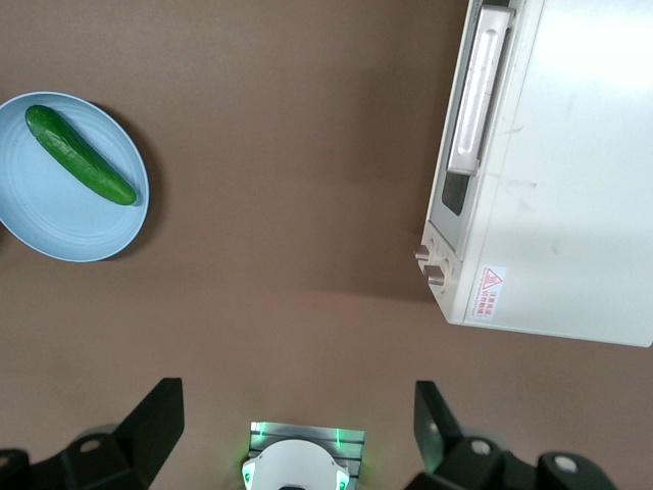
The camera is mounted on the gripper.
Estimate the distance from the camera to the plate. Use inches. 21.8 in
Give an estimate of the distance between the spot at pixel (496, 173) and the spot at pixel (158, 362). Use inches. 22.7 in
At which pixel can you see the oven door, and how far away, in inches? (461, 153), 13.5 in
